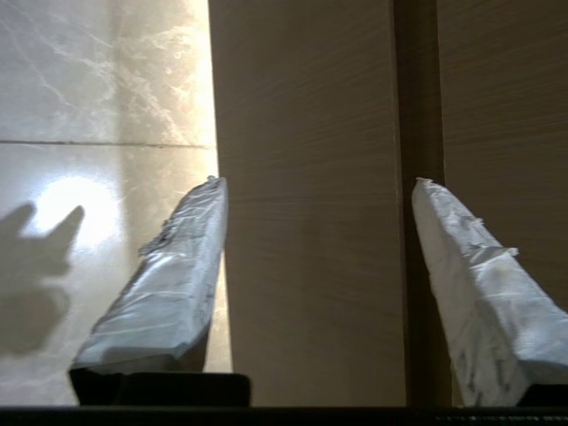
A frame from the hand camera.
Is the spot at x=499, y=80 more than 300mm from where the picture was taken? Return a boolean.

false

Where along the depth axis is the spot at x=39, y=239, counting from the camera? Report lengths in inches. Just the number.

20.1

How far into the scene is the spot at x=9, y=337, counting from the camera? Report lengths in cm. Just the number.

49.6

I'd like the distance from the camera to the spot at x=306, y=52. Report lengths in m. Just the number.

0.292

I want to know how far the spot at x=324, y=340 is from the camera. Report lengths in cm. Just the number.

30.0

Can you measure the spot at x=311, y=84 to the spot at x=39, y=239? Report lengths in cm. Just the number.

43.2

